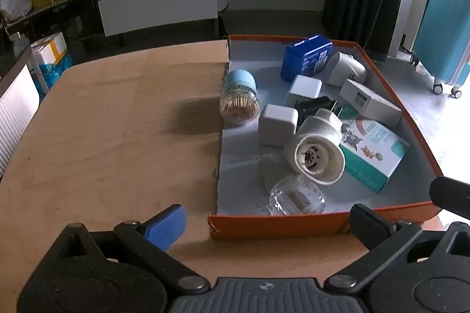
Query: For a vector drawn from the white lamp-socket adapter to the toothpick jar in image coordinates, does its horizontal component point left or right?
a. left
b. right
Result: a. left
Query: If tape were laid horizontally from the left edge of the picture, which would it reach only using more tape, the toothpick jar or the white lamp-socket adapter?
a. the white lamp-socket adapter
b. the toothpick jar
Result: a. the white lamp-socket adapter
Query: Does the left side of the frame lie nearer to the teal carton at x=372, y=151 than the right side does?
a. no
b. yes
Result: a. no
